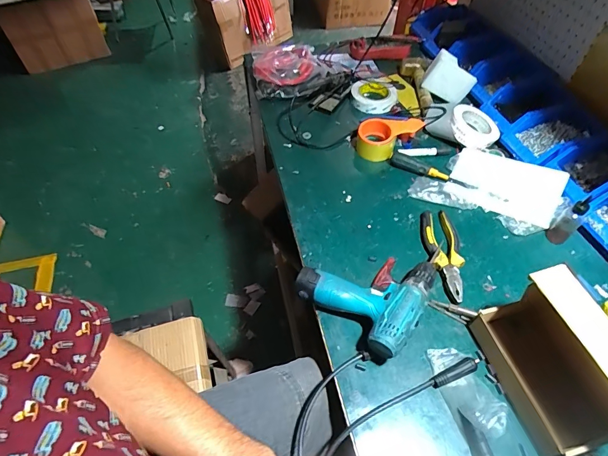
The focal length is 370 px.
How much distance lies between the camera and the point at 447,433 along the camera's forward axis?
512 millimetres

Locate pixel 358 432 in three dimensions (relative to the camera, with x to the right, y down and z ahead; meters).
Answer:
(0.076, 0.284, 0.512)

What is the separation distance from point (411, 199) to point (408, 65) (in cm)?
49.0

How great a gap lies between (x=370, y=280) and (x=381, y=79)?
25.18 inches

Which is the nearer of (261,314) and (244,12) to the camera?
(261,314)

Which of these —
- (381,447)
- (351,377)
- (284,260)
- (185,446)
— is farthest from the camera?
(284,260)

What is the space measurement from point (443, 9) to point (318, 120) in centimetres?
61.4

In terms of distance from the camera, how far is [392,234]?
718 mm

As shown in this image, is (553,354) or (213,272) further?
(213,272)

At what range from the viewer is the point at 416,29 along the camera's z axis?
121.1 centimetres

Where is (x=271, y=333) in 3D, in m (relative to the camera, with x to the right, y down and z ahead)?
(-0.120, 0.385, 1.346)

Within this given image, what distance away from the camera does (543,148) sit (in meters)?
0.821

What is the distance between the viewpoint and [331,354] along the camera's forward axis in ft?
1.897

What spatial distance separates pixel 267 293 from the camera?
1.421m

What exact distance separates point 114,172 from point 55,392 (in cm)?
172.0

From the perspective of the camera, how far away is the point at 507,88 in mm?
905

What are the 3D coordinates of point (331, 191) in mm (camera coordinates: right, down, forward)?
(59, -77, 787)

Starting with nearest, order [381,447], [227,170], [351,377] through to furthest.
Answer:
[381,447] → [351,377] → [227,170]

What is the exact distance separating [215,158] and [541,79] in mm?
1422

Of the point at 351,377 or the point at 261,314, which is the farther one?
the point at 261,314

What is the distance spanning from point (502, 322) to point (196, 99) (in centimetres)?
200.4

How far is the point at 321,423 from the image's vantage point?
22.08 inches

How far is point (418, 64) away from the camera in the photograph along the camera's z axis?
3.424 ft
